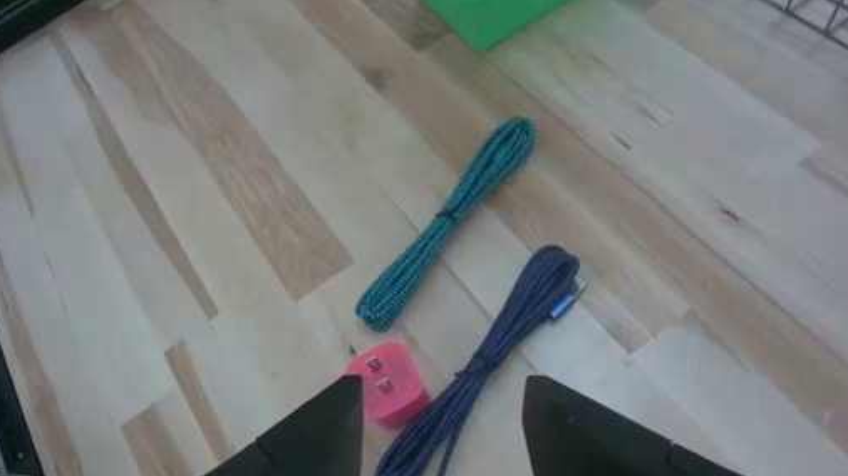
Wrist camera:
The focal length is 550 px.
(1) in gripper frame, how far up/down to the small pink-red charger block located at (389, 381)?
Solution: down by 7.6 centimeters
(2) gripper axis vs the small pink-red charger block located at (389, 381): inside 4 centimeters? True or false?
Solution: false
